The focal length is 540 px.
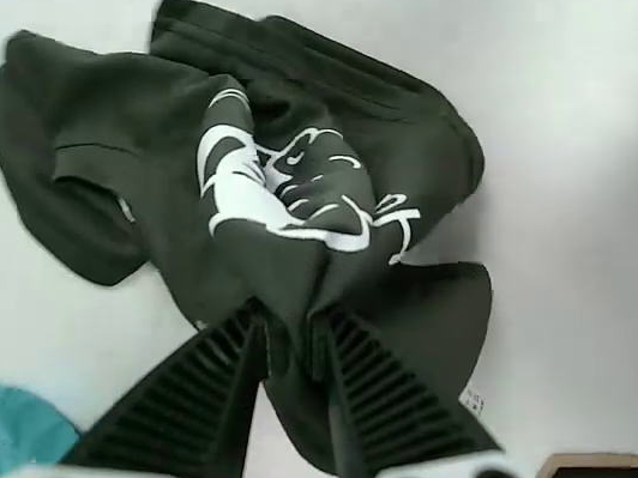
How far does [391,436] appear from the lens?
8.8 centimetres

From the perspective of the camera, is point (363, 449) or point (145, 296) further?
point (145, 296)

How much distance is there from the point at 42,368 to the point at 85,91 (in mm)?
160

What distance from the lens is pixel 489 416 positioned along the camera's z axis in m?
0.276

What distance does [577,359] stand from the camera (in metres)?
0.264

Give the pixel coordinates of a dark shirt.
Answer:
[299, 185]

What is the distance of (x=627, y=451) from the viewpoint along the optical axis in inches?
10.55

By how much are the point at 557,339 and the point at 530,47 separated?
0.138m

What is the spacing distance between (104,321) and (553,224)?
0.779ft

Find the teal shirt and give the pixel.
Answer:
(6,423)

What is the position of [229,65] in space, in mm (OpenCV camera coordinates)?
(-39, -77, 239)

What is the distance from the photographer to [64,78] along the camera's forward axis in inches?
9.89

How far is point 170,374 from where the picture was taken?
99 millimetres

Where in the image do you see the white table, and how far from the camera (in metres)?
[589,90], 0.241 metres

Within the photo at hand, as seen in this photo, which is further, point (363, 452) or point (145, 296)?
point (145, 296)

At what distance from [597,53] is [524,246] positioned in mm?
91

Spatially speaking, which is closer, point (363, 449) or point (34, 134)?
point (363, 449)

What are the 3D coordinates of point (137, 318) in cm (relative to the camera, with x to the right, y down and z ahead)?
(-9.9, 4.3, 29.6)

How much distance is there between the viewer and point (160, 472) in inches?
3.21

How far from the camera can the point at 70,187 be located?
0.879 ft
